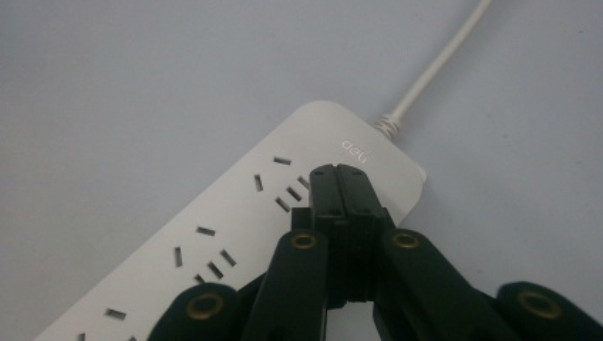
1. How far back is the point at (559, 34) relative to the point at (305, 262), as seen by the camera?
5.0 inches
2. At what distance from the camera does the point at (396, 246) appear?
2.7 inches
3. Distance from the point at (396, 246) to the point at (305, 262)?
0.8 inches
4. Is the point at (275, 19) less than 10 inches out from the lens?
Yes
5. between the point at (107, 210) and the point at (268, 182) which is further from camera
The point at (107, 210)
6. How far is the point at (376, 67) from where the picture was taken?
7.4 inches
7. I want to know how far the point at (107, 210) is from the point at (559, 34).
11.2 inches
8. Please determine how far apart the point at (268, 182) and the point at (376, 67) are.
4.3 inches
